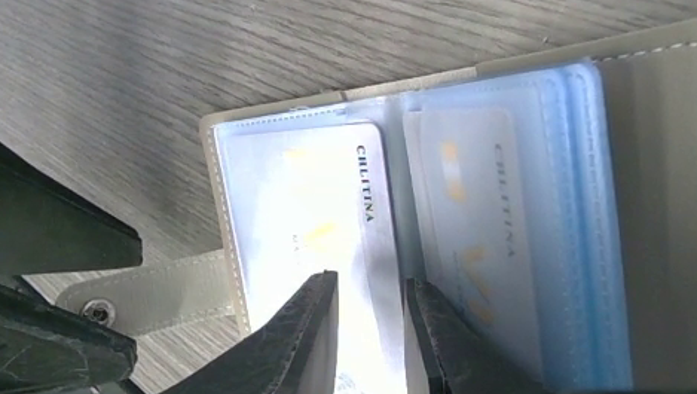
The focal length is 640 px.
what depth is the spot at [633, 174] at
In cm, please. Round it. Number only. 11
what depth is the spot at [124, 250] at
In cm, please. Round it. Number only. 21
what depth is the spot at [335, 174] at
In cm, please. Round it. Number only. 15
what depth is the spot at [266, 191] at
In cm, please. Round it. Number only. 17
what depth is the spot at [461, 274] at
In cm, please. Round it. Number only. 13
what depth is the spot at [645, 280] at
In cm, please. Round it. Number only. 12
